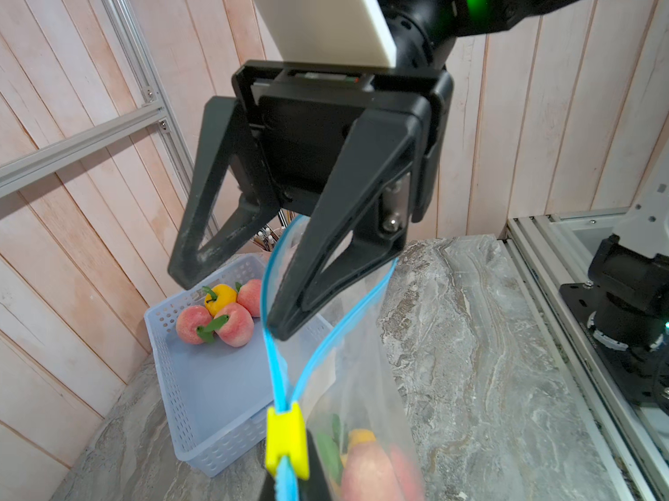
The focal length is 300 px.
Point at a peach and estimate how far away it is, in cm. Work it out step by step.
Pixel: (235, 333)
Edges: (221, 308), (248, 342)
Size in pixels = sqrt((248 - 221)^2 + (342 - 308)^2) = 43 px
Real size: about 7.4 cm
Distance from the camera = focal length * real size / size in pixels = 300 * 7.4 / 43 = 51.6 cm
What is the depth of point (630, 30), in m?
0.459
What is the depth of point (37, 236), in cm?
44.6
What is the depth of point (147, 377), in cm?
57.2
